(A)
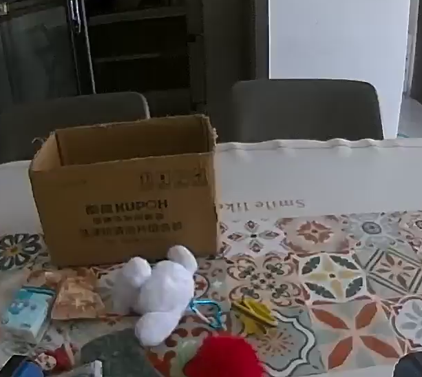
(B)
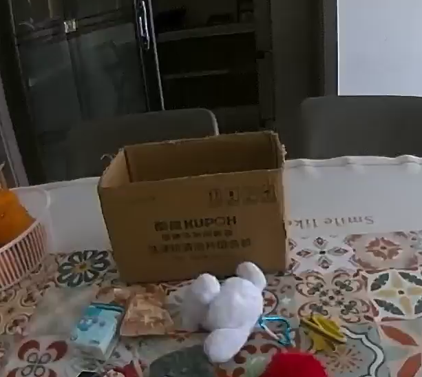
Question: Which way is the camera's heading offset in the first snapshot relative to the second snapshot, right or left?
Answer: right

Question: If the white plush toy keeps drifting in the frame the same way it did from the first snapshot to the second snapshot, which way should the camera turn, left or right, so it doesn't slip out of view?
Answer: right

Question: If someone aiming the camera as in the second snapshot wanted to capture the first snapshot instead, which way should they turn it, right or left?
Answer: right

